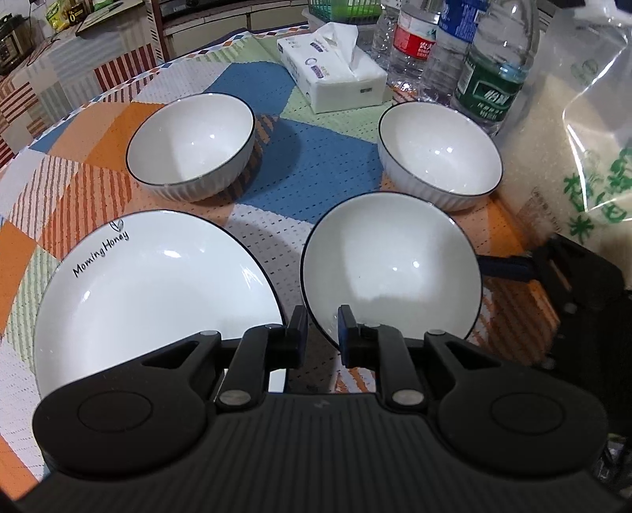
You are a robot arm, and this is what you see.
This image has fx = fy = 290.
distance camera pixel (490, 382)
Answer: about 6.1 centimeters
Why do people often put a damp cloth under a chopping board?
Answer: A damp cloth grips the worktop and stops the board from sliding while you cut.
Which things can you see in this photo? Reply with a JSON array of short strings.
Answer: ["white bowls with dark rims", "white plate with a dark rim", "pack of tissues", "plastic bottles", "clear bag of pale grains", "green basket", "patchwork-patterned tablecloth", "black gripper"]
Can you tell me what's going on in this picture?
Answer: A black gripper is held over a table with a colourful patchwork cloth, where white bowls and a plate are set out near a tissue pack, some bottles and a clear bag of pale grains.
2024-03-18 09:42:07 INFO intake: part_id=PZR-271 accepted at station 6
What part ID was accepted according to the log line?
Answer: The accepted part ID was PZR-271.
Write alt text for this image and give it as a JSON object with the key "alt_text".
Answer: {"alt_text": "View over a black gripper of white dishes with dark rims on a patchwork-patterned tablecloth, with tissues and bottles behind them."}
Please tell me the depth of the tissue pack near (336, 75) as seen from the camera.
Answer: about 28.3 centimeters
